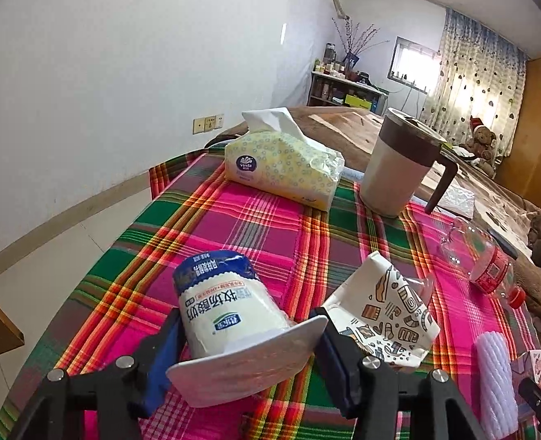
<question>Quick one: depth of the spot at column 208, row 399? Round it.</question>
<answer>I'd say 0.09 meters.</answer>
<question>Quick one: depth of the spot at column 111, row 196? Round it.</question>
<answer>I'd say 1.01 meters.</answer>
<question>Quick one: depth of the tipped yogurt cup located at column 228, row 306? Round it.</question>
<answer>I'd say 0.09 meters.</answer>
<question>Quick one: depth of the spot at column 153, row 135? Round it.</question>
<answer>I'd say 1.08 meters.</answer>
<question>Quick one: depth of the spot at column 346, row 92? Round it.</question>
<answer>I'd say 2.20 meters.</answer>
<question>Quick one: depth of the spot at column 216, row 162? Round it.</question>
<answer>I'd say 0.35 meters.</answer>
